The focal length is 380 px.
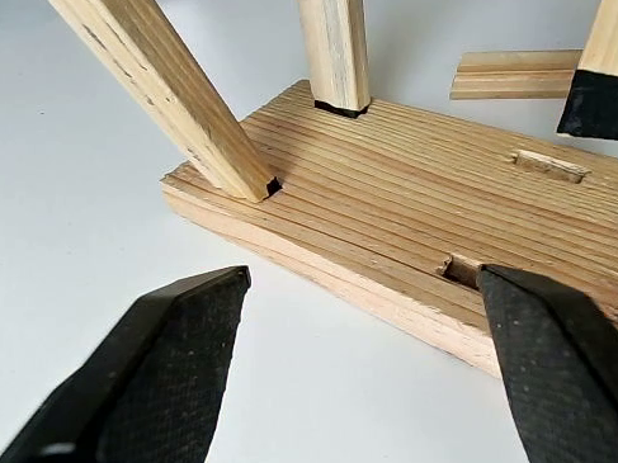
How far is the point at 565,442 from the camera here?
2.21 inches

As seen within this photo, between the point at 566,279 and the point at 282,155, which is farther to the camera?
the point at 282,155

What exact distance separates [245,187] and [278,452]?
0.121 m

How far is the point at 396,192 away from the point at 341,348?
0.274 feet

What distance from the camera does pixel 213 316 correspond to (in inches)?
3.33

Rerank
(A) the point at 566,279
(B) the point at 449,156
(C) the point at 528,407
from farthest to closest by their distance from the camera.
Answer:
(B) the point at 449,156 > (A) the point at 566,279 > (C) the point at 528,407

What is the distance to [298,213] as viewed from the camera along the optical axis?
0.647 ft

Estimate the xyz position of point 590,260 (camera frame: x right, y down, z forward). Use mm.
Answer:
(117, 12, 148)

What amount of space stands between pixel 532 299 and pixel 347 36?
0.652 feet

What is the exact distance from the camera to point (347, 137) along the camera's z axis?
0.772ft

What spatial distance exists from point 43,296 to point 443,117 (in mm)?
255

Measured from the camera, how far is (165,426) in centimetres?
6.4

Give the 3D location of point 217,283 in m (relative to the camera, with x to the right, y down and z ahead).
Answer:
(-0.020, 0.012, 0.089)

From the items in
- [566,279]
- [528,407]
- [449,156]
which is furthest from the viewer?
[449,156]

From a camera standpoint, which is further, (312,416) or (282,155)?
(282,155)

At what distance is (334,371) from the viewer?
0.167 meters

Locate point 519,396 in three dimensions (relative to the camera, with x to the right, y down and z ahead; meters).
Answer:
(0.042, 0.033, 0.072)

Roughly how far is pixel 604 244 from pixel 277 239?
0.481ft

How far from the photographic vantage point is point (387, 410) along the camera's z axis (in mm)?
152

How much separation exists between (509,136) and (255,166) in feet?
0.469

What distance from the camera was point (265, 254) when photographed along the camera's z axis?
0.688 ft

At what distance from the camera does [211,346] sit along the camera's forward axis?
0.269 feet

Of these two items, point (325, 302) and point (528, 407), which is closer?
point (528, 407)
